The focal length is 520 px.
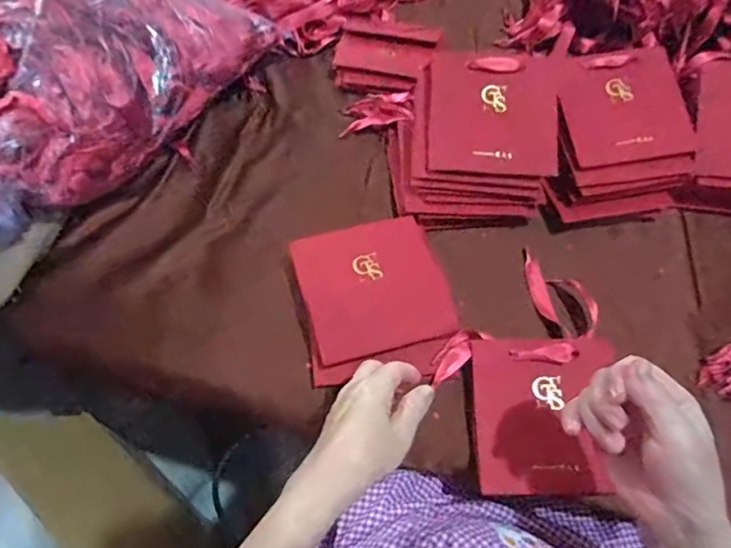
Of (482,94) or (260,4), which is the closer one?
(482,94)

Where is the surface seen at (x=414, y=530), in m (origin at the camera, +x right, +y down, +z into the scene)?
(0.042, 0.219, 0.434)

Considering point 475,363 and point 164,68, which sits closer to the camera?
point 475,363

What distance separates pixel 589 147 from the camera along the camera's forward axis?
0.573 meters

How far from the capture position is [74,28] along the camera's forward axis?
21.97 inches

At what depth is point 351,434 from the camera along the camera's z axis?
36.9 cm

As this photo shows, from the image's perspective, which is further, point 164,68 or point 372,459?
point 164,68

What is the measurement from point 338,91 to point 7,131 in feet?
1.292

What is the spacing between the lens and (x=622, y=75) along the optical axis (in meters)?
0.585

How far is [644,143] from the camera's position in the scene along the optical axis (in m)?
0.561

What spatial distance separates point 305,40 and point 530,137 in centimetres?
38.2

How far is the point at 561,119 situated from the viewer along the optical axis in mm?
582

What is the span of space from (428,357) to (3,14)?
548 mm

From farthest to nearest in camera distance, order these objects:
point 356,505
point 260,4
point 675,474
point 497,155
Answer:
1. point 260,4
2. point 497,155
3. point 356,505
4. point 675,474

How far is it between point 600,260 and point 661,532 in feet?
1.056

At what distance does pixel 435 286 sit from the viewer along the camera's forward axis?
1.706 feet

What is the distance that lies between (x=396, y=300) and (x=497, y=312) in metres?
0.246

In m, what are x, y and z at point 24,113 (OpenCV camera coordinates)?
(-0.319, -0.150, 0.496)

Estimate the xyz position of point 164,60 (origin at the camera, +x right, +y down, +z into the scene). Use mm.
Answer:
(-228, -243, 600)

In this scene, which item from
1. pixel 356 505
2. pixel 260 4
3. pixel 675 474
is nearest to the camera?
pixel 675 474

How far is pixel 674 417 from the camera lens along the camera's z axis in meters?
0.323

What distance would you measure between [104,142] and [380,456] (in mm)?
431

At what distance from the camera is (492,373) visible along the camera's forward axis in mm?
486
